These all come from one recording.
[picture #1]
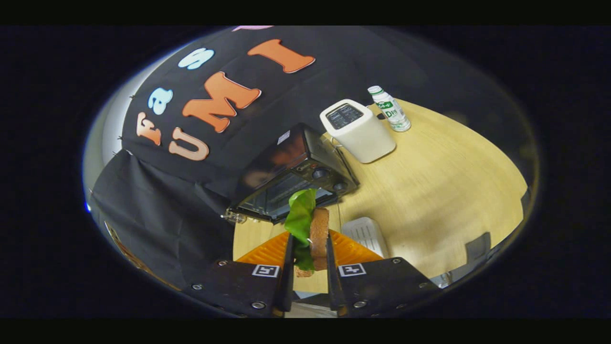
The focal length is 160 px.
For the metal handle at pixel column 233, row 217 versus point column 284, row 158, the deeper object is the metal handle at pixel column 233, row 217.
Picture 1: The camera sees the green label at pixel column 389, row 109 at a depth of 0.331 m.
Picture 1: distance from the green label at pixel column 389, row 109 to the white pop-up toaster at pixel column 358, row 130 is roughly 0.130 m
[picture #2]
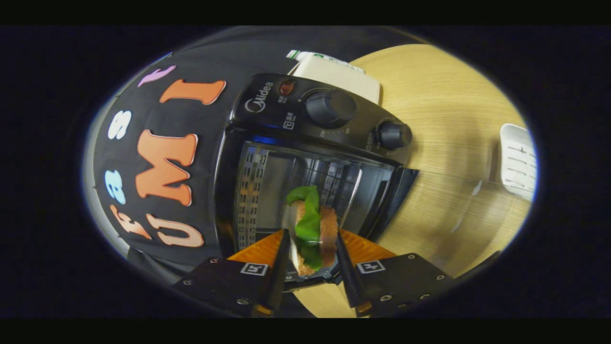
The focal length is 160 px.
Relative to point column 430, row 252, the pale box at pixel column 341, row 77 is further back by 0.072 m.
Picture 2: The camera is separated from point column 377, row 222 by 0.184 m.
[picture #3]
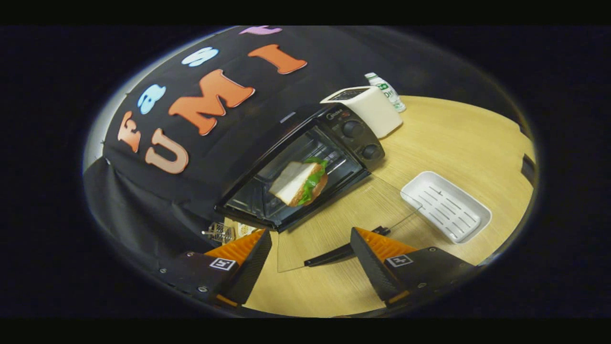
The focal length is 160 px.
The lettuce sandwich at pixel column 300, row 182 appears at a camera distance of 0.308 m.
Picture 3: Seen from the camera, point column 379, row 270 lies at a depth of 0.069 m.
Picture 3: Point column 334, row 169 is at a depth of 0.341 m.
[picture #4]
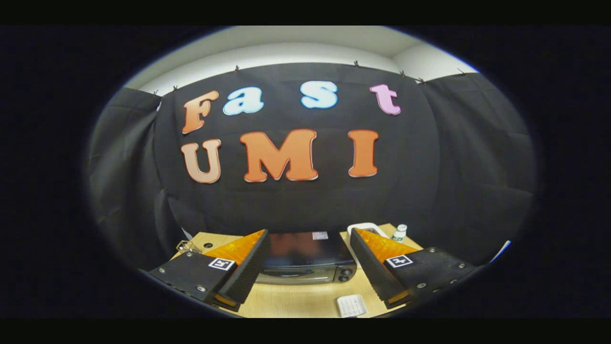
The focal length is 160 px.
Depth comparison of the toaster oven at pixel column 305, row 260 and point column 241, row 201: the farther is point column 241, row 201.
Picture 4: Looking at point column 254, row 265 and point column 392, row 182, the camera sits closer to point column 254, row 265.
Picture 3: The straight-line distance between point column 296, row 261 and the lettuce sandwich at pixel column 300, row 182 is 0.206 m.
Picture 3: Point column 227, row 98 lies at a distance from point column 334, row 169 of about 0.542 m.
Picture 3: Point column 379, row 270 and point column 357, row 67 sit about 0.835 m from each other.
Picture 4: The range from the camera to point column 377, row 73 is 0.608 m.
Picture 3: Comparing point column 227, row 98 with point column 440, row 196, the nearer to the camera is point column 440, row 196.
